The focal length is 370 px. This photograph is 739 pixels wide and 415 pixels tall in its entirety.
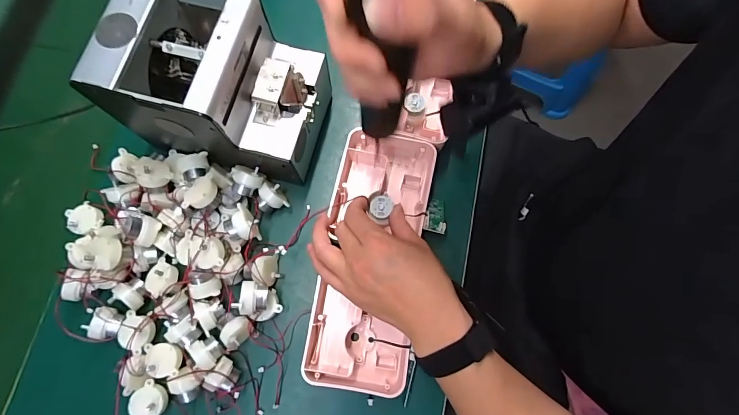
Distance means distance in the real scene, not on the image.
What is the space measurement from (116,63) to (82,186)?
0.23 metres

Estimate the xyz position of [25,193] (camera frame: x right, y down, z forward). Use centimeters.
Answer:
(-41.7, -1.8, 45.2)

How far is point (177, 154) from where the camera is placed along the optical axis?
423 mm

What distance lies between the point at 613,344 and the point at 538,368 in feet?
0.32

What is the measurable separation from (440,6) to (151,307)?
0.40 metres

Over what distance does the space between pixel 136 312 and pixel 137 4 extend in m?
0.29

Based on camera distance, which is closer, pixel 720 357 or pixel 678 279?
pixel 720 357

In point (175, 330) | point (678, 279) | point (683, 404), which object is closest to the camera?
point (175, 330)

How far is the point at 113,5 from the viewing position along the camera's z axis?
32.1 cm

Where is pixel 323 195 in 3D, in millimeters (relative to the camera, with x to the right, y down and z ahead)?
(-54, -14, 437)

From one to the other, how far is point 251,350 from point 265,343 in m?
0.02

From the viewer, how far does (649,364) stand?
1.453 ft

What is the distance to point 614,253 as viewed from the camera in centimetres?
50.4

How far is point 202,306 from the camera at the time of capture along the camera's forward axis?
0.38 meters

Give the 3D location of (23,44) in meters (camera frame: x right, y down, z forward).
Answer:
(-0.464, -0.219, 0.501)

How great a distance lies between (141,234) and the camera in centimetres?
37.8

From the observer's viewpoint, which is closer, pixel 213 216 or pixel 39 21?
pixel 213 216

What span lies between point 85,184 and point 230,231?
0.767ft

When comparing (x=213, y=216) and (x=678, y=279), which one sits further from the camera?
(x=678, y=279)

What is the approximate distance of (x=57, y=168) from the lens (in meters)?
0.46

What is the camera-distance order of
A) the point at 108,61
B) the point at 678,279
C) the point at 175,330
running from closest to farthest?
the point at 108,61 → the point at 175,330 → the point at 678,279

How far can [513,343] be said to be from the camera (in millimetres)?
480

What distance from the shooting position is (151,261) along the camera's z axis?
39.6cm
